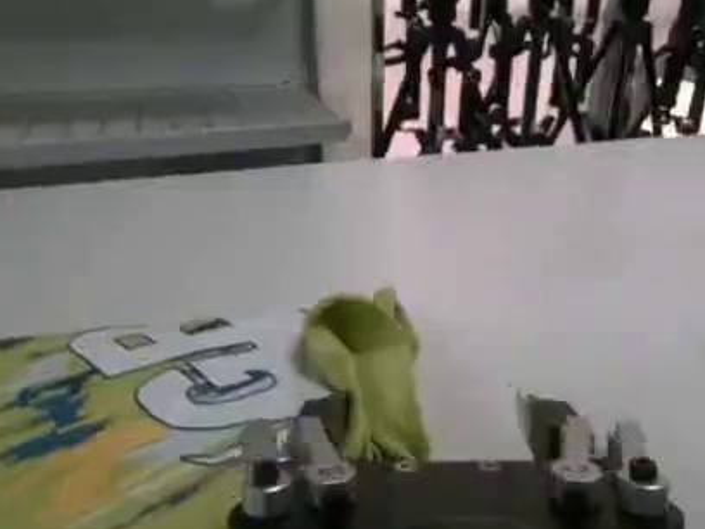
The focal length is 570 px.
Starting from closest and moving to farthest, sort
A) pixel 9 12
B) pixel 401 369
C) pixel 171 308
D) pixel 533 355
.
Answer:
pixel 401 369
pixel 533 355
pixel 171 308
pixel 9 12

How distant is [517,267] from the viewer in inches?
15.48

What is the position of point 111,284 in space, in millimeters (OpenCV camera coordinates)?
(-153, 13, 378)

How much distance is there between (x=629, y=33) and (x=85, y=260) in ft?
4.533

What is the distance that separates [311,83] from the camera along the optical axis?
4.444 feet

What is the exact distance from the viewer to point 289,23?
1298mm

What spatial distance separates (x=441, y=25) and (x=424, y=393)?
1.088 meters

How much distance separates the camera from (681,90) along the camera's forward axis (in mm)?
1476

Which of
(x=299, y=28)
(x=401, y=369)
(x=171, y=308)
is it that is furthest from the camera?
(x=299, y=28)

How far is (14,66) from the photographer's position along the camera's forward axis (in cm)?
118.8

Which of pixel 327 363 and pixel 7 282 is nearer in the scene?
pixel 327 363

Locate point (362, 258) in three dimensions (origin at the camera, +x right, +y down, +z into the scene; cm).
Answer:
(0.8, -0.4, 40.8)

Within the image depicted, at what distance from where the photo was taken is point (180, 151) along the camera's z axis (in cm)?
99.6

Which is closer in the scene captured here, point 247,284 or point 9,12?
point 247,284

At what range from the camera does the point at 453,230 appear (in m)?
0.452

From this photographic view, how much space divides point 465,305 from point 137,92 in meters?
1.107

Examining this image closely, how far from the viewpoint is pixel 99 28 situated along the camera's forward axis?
120.1 cm

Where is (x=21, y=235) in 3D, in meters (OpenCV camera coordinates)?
(-0.249, -0.021, 0.453)

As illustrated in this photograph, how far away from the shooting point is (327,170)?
601 mm

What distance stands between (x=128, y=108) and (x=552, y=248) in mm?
958

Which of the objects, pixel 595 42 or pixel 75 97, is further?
pixel 595 42

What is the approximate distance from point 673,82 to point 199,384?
4.766 feet

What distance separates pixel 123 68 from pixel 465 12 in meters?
0.730
